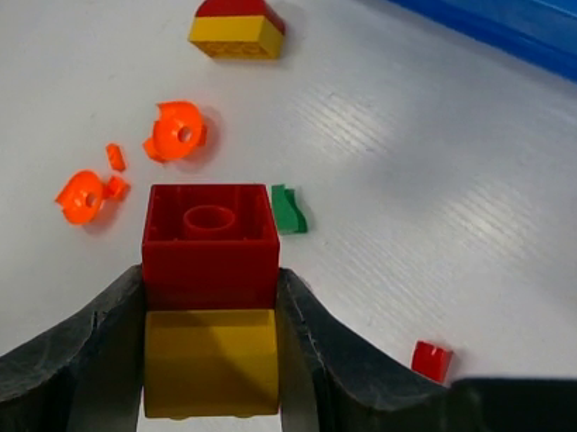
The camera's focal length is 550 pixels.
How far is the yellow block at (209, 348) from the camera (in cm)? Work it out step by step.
Physical span ≈ 2.4 cm
Edges: (209, 312), (211, 416)
Apparent span = √((211 − 209)² + (416 − 312)²) = 104 px
Depth = focal length × physical span ÷ apparent span = 550 × 2.4 ÷ 104 = 12.7 cm
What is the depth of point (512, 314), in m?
0.295
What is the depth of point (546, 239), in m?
0.293
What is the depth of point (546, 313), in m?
0.286
